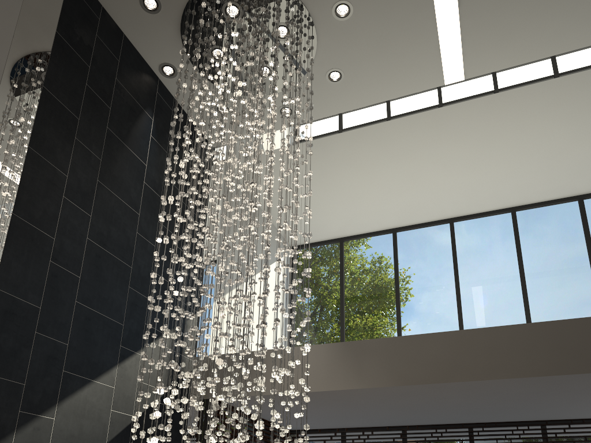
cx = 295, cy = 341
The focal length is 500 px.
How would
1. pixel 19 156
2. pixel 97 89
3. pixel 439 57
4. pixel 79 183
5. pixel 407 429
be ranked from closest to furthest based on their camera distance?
pixel 19 156, pixel 79 183, pixel 97 89, pixel 439 57, pixel 407 429

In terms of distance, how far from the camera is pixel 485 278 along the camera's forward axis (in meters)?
7.11

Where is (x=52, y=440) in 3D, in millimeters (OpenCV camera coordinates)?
(-1716, 707, 3519)

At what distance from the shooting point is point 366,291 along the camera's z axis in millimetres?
7744

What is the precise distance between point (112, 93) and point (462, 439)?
5.63 meters

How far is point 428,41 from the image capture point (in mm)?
4767

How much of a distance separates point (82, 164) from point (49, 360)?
1654 millimetres

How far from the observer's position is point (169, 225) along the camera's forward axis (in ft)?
16.9

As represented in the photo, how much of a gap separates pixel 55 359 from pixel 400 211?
216 inches

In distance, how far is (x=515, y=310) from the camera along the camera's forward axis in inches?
269

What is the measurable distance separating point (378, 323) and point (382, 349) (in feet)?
8.71

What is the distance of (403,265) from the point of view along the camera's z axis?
7652mm

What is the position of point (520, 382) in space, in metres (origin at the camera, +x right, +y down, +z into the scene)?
(2.03, 0.38, 4.50)

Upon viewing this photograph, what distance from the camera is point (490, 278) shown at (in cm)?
709

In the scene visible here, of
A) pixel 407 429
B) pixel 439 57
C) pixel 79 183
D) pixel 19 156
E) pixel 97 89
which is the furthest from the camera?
pixel 407 429

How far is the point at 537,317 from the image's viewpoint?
6.69 meters

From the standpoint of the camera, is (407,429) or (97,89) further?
(407,429)

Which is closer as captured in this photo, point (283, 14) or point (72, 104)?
point (72, 104)

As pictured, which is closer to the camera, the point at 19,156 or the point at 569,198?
the point at 19,156

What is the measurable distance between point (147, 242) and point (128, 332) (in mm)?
949

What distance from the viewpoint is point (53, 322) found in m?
3.63

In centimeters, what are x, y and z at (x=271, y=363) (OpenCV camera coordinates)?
(-26, 24, 530)

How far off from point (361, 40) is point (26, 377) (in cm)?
421
